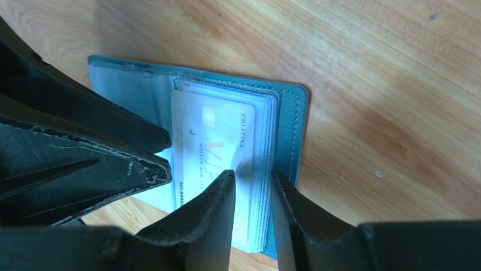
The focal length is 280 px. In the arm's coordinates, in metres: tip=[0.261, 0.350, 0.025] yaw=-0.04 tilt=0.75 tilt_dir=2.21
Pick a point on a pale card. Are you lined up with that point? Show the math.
Pale card: pixel (210, 143)
Spot straight below the gripper: (247, 176)
Gap right in the image ~ -0.023 m
Gap up in the image ~ 0.016 m
Image right, in the arm's axes = (cos(yaw), sin(yaw)) = (cos(-0.04), sin(-0.04)) = (0.999, -0.040)
Image up, in the arm's axes = (-sin(yaw), cos(yaw)) = (0.040, 0.999)
Move = gap right * image right + gap up * image up = -0.023 * (0.999, -0.040) + 0.016 * (0.040, 0.999) = (-0.022, 0.017) m
Goal = tip + move = (0.261, 0.350) + (-0.022, 0.017) = (0.239, 0.367) m
Length of the move = sqrt((-0.022)**2 + 0.017**2) = 0.028 m
Lined up (within 0.02 m)? 0.028 >= 0.02, so no
